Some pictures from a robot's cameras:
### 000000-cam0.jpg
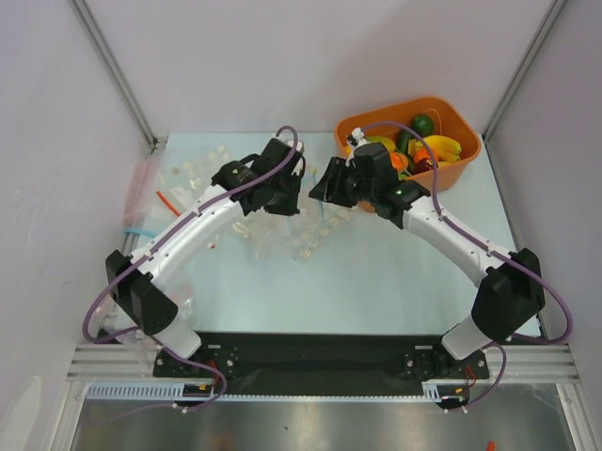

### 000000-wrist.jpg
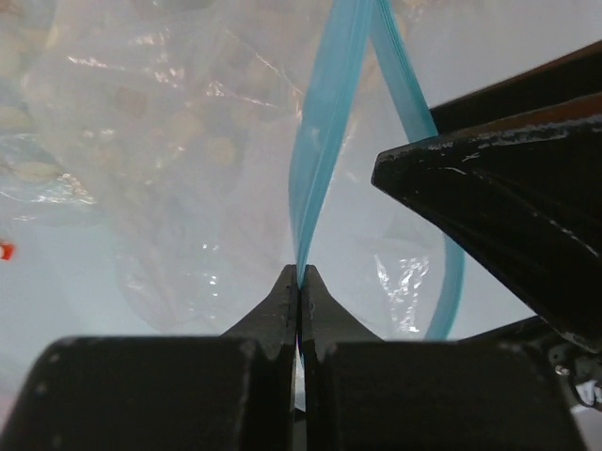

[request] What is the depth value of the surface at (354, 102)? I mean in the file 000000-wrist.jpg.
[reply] 33.6 cm
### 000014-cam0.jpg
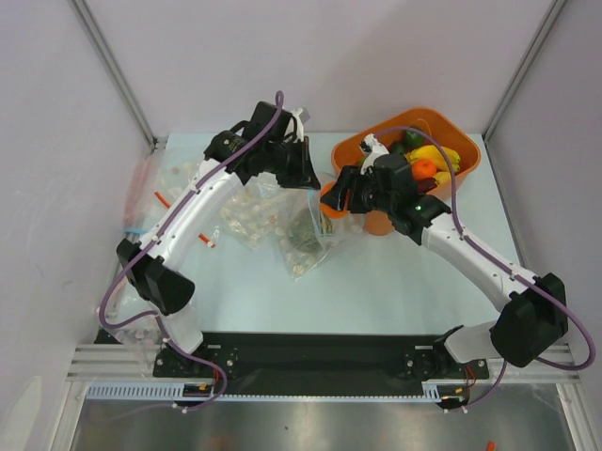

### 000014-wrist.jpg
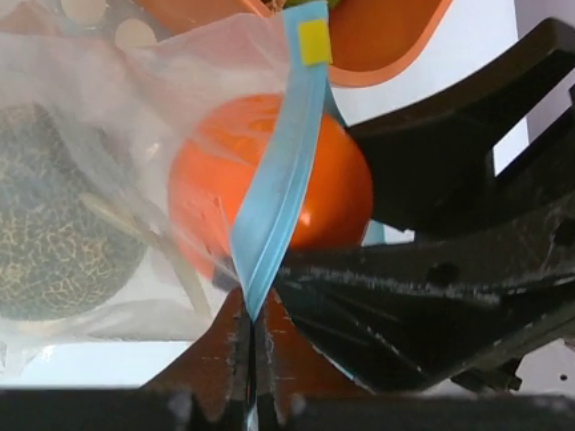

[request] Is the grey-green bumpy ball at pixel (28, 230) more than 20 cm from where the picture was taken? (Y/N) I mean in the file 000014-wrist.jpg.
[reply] Y
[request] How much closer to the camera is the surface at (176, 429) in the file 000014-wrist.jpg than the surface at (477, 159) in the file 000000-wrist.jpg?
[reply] 7.4 cm
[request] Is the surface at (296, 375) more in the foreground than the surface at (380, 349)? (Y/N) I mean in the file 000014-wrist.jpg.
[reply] Y
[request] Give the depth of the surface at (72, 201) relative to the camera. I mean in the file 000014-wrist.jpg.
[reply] 30.0 cm
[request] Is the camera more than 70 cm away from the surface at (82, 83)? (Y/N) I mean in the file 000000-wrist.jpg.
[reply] N
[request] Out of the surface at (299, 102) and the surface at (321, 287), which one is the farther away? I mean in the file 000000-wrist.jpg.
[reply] the surface at (299, 102)
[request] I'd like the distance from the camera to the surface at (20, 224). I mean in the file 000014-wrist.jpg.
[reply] 29.4 cm
